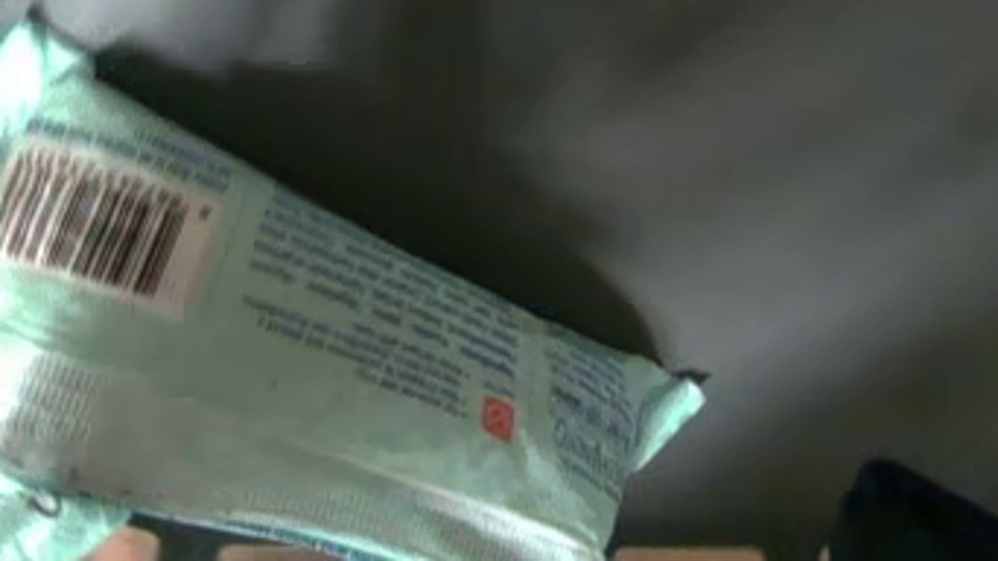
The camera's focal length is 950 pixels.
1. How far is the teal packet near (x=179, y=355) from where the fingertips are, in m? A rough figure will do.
Roughly 0.03 meters
